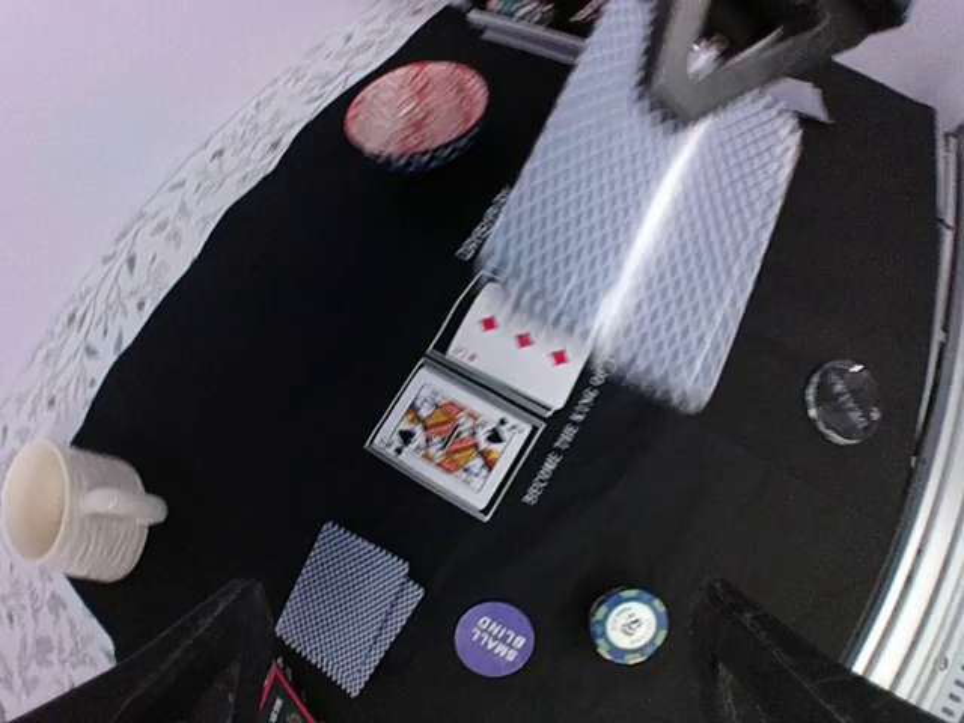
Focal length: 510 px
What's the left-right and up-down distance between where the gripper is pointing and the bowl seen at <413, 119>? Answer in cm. left: 6.0 centimetres, up: 9.4 centimetres
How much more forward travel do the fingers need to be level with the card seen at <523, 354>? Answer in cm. 24.3 centimetres
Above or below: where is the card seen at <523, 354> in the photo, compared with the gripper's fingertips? above
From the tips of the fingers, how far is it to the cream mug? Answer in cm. 31.5 centimetres
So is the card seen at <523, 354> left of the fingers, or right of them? right
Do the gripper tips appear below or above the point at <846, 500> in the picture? below
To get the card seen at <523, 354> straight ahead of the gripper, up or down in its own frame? down
